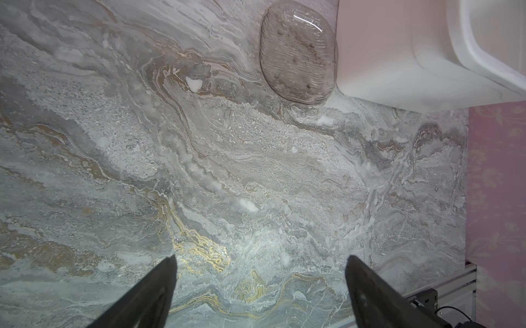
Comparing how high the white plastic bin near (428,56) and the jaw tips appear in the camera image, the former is higher.
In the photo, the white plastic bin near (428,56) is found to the right of the gripper.
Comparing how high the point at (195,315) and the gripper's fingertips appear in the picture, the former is lower.
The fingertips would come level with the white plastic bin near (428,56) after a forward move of 6.6 inches.
